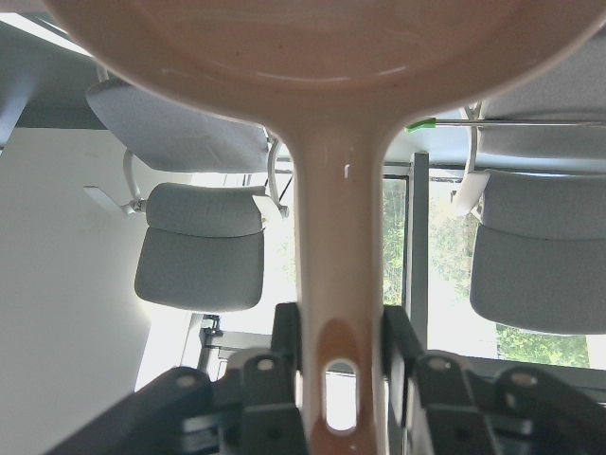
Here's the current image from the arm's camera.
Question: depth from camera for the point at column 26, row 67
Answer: 1.662 metres

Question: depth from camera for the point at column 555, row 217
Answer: 1.167 metres

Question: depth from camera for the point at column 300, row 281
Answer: 0.144 metres

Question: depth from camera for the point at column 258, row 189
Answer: 1.410 metres

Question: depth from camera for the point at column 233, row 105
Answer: 0.150 metres

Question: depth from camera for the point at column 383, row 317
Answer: 0.145 metres

